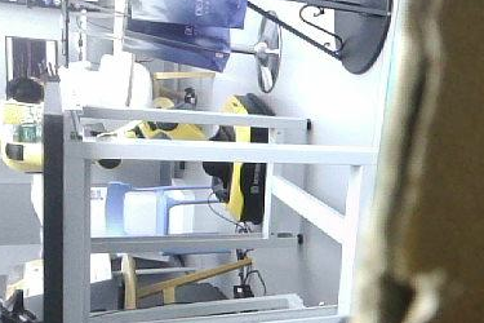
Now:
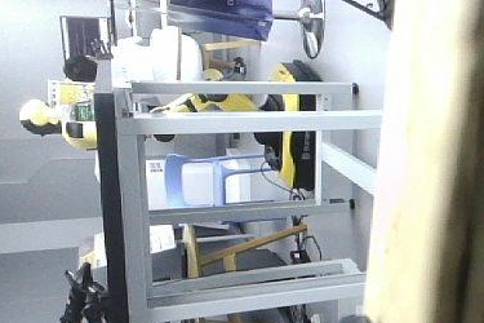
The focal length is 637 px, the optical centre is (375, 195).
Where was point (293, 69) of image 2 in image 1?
[246, 102]
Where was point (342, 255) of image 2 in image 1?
[287, 290]
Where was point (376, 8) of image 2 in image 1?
[333, 47]
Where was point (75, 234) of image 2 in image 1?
[3, 261]
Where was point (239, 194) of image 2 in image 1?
[182, 225]
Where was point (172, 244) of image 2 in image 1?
[108, 275]
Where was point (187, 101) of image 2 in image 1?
[136, 128]
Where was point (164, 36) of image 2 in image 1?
[115, 62]
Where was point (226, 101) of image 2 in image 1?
[176, 130]
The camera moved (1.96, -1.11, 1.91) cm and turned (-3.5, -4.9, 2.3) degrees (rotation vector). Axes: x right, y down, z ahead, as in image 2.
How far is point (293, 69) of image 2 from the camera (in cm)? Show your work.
Match in image 1: (246, 102)
Lens distortion: small
Corrected for the turn = (246, 102) rotated by (3.5, 4.9, -2.3) degrees = (296, 68)
Parallax in x = 296 - 293 = 3 px, too small to triangulate
Depth: about 335.5 cm
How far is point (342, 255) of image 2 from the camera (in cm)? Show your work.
Match in image 1: (287, 290)
Lens distortion: small
Corrected for the turn = (287, 290) rotated by (3.5, 4.9, -2.3) degrees = (345, 252)
Parallax in x = 345 - 342 = 3 px, too small to triangulate
Depth: about 315.9 cm
